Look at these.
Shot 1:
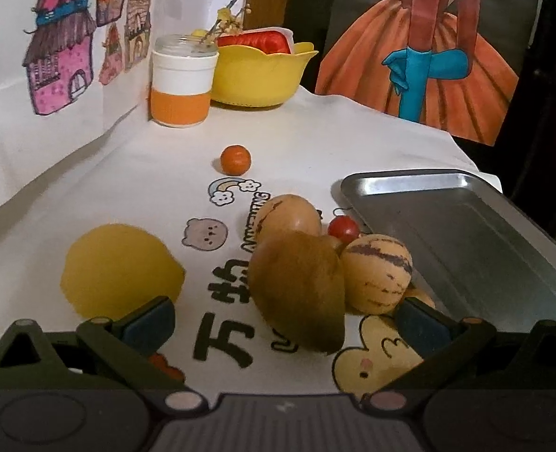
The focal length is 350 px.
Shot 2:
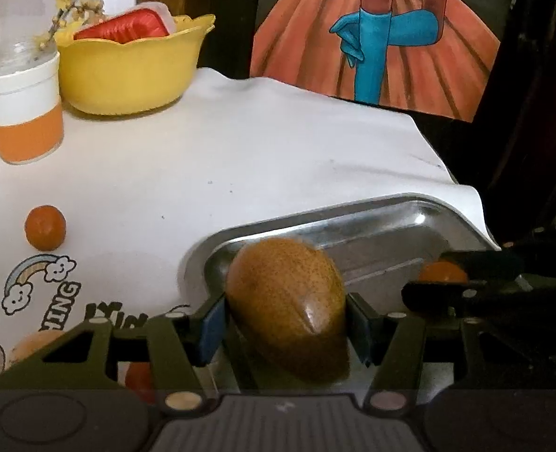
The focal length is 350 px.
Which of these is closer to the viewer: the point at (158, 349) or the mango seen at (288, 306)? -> the point at (158, 349)
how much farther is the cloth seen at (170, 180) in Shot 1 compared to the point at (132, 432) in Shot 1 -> 260 millimetres
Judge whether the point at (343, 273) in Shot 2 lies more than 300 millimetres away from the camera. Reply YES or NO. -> NO
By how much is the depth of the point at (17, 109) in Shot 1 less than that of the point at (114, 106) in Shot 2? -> 154 millimetres
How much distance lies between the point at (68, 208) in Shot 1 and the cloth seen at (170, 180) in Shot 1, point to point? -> 99 millimetres
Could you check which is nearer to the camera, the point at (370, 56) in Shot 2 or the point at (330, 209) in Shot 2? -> the point at (330, 209) in Shot 2
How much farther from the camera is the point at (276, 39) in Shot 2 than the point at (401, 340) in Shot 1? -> 466 millimetres
